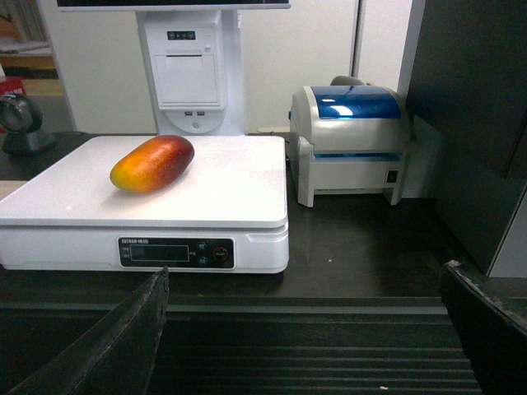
I need the distance from the fingertips to the blue translucent lid at (356, 107).
A: 0.449 m
B: 0.249 m
Answer:
A
